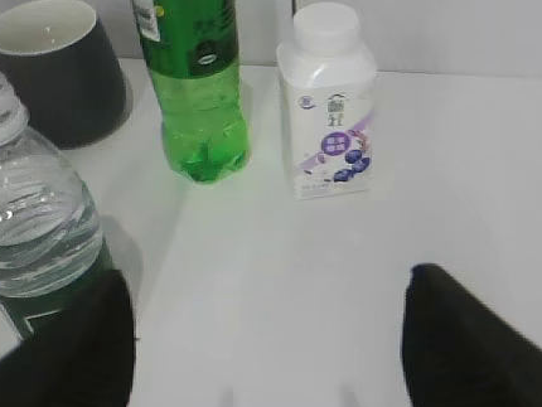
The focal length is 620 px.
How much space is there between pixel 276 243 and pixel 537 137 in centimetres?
22.3

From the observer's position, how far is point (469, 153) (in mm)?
460

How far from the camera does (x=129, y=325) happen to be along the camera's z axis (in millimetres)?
118

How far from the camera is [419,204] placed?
0.42 m

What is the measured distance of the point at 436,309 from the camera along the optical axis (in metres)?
0.10

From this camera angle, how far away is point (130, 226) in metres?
0.42

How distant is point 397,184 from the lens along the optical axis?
43.8cm

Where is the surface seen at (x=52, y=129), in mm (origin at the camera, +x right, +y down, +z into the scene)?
(-167, -57, 474)

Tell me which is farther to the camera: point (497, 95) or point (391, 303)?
point (497, 95)

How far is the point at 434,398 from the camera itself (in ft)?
0.34

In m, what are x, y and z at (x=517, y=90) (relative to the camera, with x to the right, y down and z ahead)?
(0.204, -0.094, 0.510)

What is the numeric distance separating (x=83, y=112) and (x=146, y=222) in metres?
0.11

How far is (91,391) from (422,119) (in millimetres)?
429

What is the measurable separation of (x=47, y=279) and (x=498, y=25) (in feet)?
1.37

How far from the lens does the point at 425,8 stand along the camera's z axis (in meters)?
0.52

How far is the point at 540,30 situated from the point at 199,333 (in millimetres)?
379

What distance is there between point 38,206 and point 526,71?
437 mm

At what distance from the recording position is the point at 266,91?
0.52 m

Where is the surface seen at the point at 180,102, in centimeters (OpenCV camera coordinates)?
(-6.1, -6.8, 41.4)

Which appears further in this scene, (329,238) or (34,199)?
(329,238)
